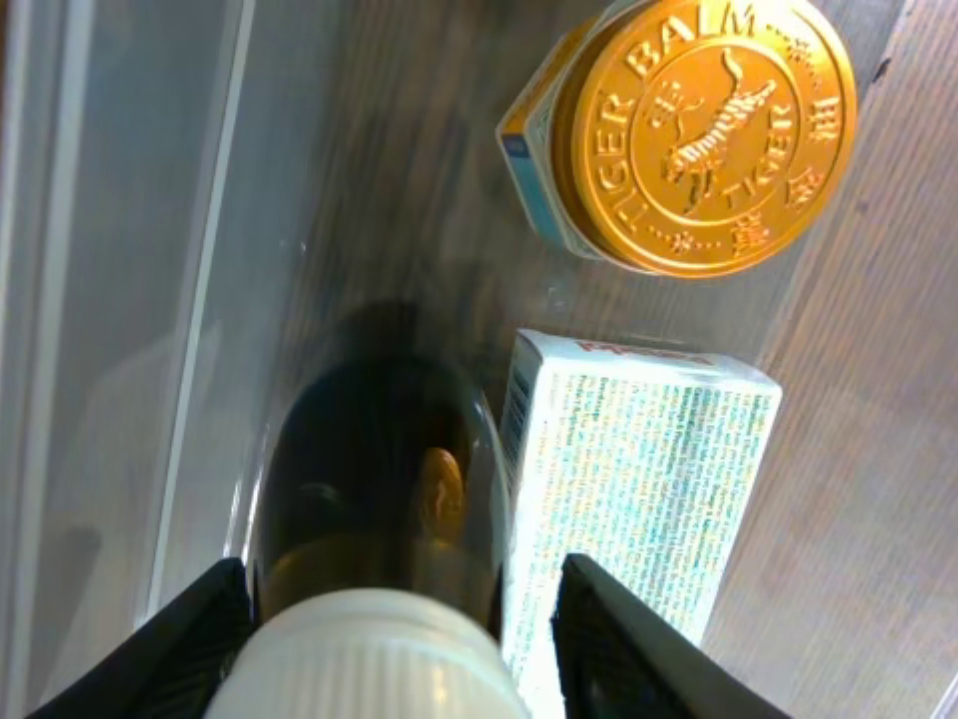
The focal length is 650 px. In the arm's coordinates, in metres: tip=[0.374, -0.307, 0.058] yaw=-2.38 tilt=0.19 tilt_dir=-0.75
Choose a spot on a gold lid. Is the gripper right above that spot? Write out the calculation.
Gold lid: pixel (707, 98)
Going straight down, the gripper lands at: (408, 428)
Offset right in the picture ≈ 0.038 m
Offset up in the picture ≈ 0.069 m
Picture right, in the arm's axes = (cos(yaw), sin(yaw)) = (cos(-2.38), sin(-2.38)) = (-0.724, -0.690)
Picture up, in the arm's axes = (-sin(yaw), cos(yaw)) = (0.690, -0.724)
Move = offset right · picture right + offset up · picture up = 0.038 · (-0.724, -0.690) + 0.069 · (0.690, -0.724) = (0.020, -0.076) m
Target = tip + move = (0.374, -0.307) + (0.020, -0.076) = (0.394, -0.383) m
Length of the move = √(0.020² + (-0.076)²) = 0.079 m
Lined up (within 0.02 m)? 0.079 ≥ 0.02, so no
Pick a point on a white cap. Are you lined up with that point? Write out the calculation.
White cap: pixel (370, 652)
Going straight down, the gripper lands at: (408, 428)
Offset right in the picture ≈ -0.003 m
Offset up in the picture ≈ 0.013 m (as if seen from straight overhead; perspective puts the point's pixel below the landing spot)
Picture right, in the arm's axes = (cos(yaw), sin(yaw)) = (cos(-2.38), sin(-2.38)) = (-0.724, -0.690)
Picture up, in the arm's axes = (-sin(yaw), cos(yaw)) = (0.690, -0.724)
Move = offset right · picture right + offset up · picture up = -0.003 · (-0.724, -0.690) + 0.013 · (0.690, -0.724) = (0.011, -0.007) m
Target = tip + move = (0.374, -0.307) + (0.011, -0.007) = (0.385, -0.314) m
Length of the move = √(0.011² + (-0.007)²) = 0.013 m
Lined up (within 0.02 m)? 0.013 < 0.02, so yes
